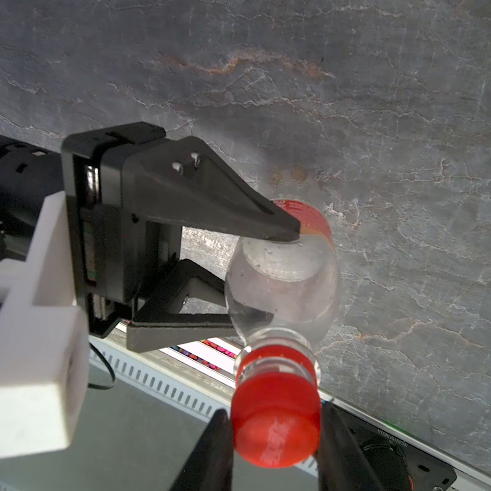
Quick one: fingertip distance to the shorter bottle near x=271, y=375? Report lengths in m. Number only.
0.016
